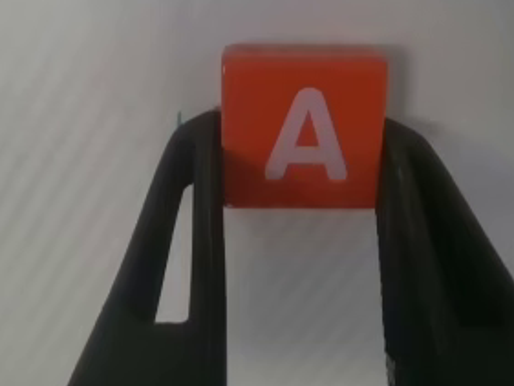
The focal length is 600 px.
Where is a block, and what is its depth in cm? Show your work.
Position in the image: (304, 92)
Edges: (222, 126), (383, 126)
Size in the image = 383 - 222 = 161 px
Physical size ≈ 3.0 cm
Depth = focal length * physical size / size in the image = 600 * 3.0 / 161 = 11.2 cm
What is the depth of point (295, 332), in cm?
14.3
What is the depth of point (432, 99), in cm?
12.4
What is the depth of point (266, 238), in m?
0.135
